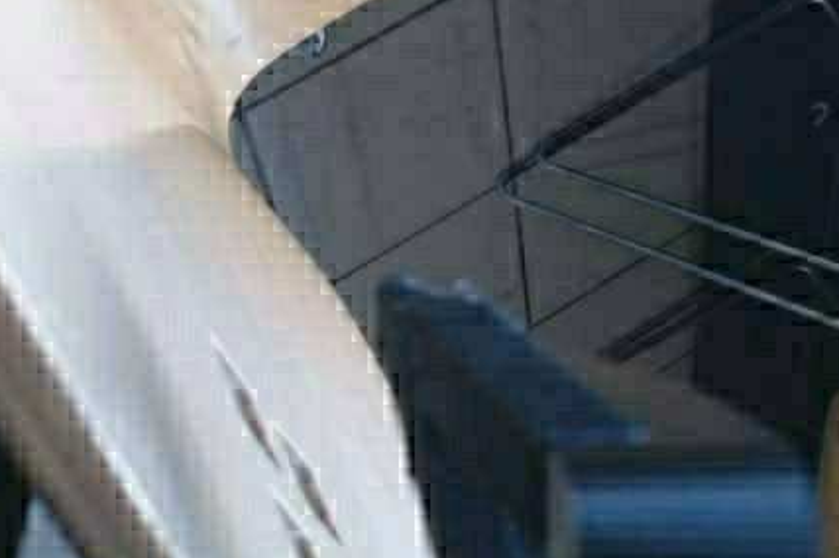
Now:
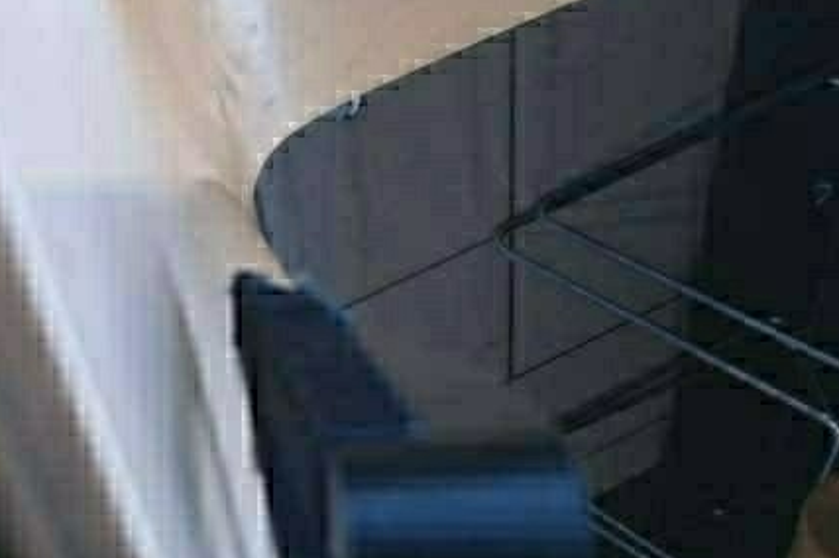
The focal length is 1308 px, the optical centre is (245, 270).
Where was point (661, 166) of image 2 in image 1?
[656, 99]
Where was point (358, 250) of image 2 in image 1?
[364, 211]
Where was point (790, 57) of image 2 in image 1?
out of view
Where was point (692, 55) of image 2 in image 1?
out of view
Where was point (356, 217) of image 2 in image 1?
[358, 178]
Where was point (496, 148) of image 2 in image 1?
[489, 96]
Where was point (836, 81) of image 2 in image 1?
[820, 0]
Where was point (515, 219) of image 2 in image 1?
[516, 165]
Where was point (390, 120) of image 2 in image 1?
[380, 79]
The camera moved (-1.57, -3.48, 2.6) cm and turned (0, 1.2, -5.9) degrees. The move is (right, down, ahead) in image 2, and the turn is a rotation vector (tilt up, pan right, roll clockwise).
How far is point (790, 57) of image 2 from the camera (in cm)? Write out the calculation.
In image 1: out of view, so can't triangulate
Depth by eye ≈ 161.6 cm
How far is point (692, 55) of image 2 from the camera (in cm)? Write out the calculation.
In image 1: out of view, so can't triangulate
Depth by eye ≈ 153.9 cm
